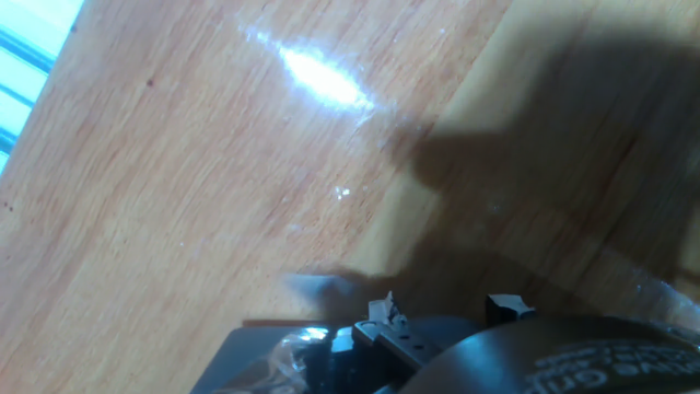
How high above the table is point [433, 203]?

0.0 cm.

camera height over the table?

23.6 cm.

